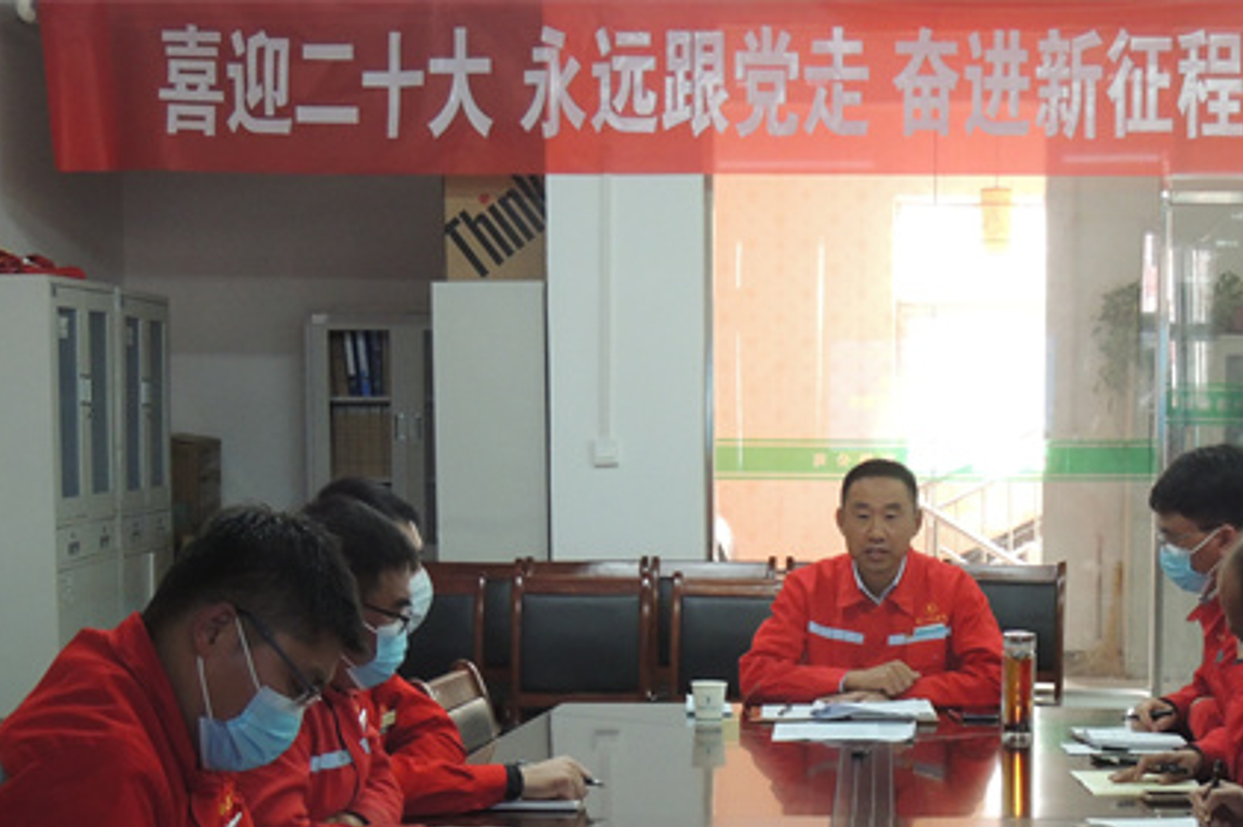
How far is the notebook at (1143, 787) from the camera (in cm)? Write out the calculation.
Endpoints: (1070, 775), (1201, 786)
Real size ≈ 24.0 cm
Size in pixels = √((1201 - 1070)² + (786 - 775)²) = 131 px
Focal length ≈ 2600 px
Distance = focal length × real size / size in pixels = 2600 × 24.0 / 131 = 476.3 cm
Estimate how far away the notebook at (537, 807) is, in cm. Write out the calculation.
Endpoints: (488, 808), (585, 807)
Real size ≈ 16.8 cm
Size in pixels = √((585 - 488)² + (808 - 807)²) = 97 px
Distance = focal length × real size / size in pixels = 2600 × 16.8 / 97 = 450.3 cm
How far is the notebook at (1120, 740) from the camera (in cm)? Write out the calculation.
Endpoints: (1069, 735), (1185, 745)
Real size ≈ 24.0 cm
Size in pixels = √((1185 - 1069)² + (745 - 735)²) = 116 px
Distance = focal length × real size / size in pixels = 2600 × 24.0 / 116 = 537.9 cm
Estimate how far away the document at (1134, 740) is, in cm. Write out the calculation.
Endpoints: (1069, 735), (1185, 745)
Real size ≈ 24.0 cm
Size in pixels = √((1185 - 1069)² + (745 - 735)²) = 116 px
Distance = focal length × real size / size in pixels = 2600 × 24.0 / 116 = 537.9 cm
